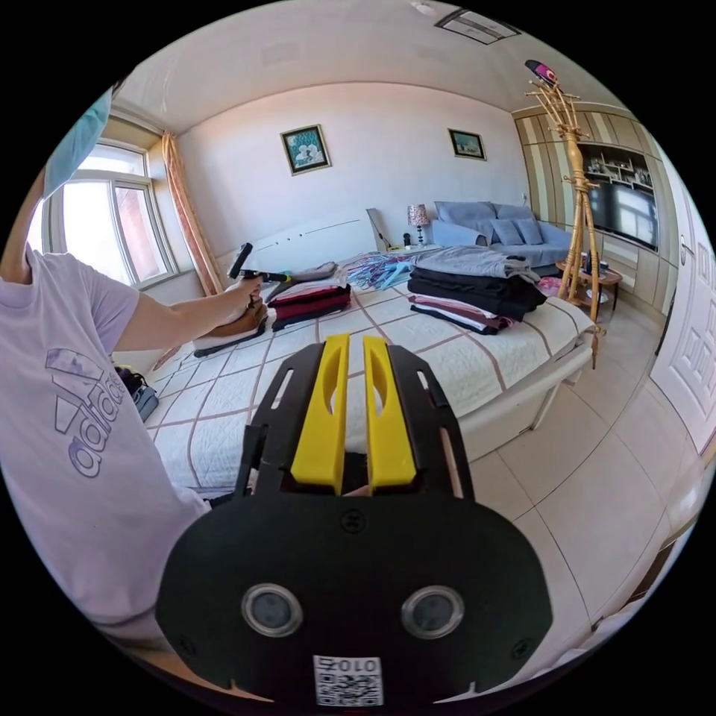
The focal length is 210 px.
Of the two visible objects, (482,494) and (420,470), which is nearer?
(420,470)

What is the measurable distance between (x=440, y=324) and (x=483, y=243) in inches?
65.03

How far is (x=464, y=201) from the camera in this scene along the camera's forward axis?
200.4 centimetres

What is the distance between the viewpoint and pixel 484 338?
17.34 inches

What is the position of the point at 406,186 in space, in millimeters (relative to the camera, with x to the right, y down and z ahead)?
(550, -2084, 1859)

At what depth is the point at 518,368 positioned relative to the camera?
390 millimetres

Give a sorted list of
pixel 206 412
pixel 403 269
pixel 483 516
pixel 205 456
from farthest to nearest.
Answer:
1. pixel 403 269
2. pixel 206 412
3. pixel 205 456
4. pixel 483 516

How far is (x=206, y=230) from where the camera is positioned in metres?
1.67

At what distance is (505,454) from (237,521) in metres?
0.99

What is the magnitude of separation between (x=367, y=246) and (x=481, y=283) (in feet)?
6.90

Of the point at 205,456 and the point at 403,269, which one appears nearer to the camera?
the point at 205,456

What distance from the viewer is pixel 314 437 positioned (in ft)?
0.23

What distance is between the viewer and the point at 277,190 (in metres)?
1.68

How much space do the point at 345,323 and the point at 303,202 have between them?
2.05 metres

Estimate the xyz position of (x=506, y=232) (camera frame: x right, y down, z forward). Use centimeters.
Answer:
(185.9, -167.8, 190.9)

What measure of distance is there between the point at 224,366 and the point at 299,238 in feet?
6.40

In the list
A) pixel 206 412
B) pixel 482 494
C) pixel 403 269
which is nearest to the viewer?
pixel 206 412

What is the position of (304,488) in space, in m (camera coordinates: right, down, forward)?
(-0.018, 0.039, 0.060)

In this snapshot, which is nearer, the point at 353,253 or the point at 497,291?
the point at 497,291

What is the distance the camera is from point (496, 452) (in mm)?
733

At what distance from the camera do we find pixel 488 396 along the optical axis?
1.266 feet

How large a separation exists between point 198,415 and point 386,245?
8.019ft

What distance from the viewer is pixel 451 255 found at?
1.701 ft
